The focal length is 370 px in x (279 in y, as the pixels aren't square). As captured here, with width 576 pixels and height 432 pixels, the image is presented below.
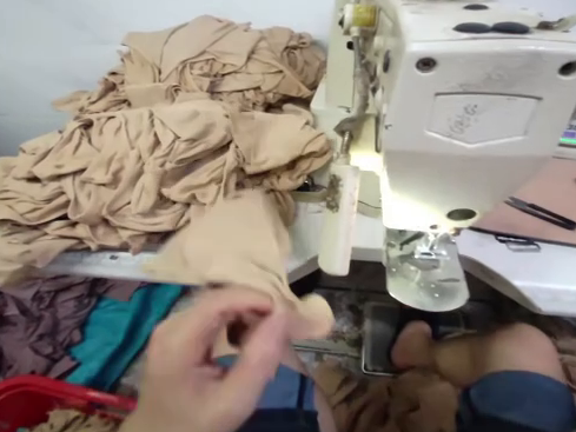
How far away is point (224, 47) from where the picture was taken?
69.1 cm

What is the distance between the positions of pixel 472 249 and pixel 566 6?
2.291 ft

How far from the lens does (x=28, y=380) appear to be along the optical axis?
3.230 feet

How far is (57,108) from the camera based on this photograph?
34.78 inches

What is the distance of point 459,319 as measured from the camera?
128.3cm

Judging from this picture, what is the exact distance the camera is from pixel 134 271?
57.7cm

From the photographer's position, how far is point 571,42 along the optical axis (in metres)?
0.130

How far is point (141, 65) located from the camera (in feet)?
2.417

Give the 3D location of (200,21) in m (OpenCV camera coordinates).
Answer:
(-0.198, -0.568, 0.728)

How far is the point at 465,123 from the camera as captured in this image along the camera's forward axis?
171 millimetres

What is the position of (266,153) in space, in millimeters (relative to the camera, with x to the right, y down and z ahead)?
(-32, -129, 568)

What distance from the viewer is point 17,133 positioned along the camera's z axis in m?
1.529

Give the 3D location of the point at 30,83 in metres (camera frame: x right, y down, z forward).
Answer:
(-0.882, -0.606, 1.244)
